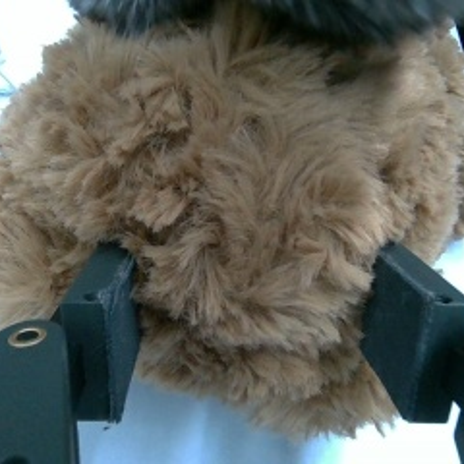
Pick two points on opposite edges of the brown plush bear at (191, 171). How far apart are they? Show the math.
Actual span ≈ 11.1 cm
Edge pixels: (7, 108), (435, 255)
Apparent span = √((435 - 7)² + (255 - 108)²) = 453 px
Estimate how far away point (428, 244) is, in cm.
9.9
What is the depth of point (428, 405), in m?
0.073
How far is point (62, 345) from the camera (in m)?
0.063
